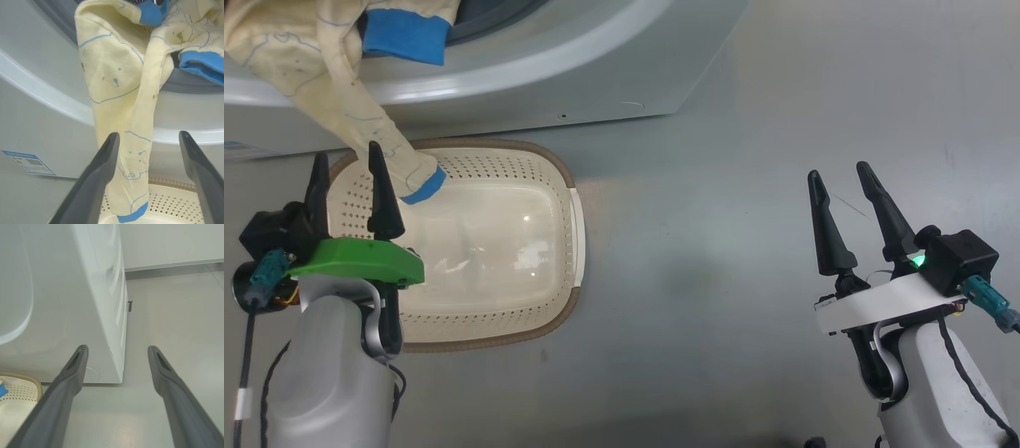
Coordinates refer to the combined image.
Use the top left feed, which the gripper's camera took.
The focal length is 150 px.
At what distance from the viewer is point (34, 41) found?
0.504ft

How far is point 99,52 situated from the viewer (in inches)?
5.36

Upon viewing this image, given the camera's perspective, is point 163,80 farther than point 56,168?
No

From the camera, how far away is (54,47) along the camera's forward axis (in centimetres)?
15.5

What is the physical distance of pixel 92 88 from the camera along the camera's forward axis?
0.154 metres

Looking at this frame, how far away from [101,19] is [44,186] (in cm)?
40.8

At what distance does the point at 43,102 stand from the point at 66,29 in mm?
84

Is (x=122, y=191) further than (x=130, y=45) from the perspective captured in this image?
Yes

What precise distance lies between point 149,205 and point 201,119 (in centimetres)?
18.9

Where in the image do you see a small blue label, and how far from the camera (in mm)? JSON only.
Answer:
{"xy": [29, 162], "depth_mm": 343}

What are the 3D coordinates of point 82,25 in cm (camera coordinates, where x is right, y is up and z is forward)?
(-2.3, 6.8, 12.4)

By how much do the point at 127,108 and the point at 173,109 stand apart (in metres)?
0.053

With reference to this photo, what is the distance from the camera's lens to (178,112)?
6.64 inches

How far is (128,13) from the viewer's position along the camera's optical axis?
139 mm

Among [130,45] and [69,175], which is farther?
[69,175]

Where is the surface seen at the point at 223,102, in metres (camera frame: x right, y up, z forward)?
(0.122, 0.010, 0.146)

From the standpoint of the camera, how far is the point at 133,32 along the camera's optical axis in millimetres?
152

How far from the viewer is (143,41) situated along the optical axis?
0.154m
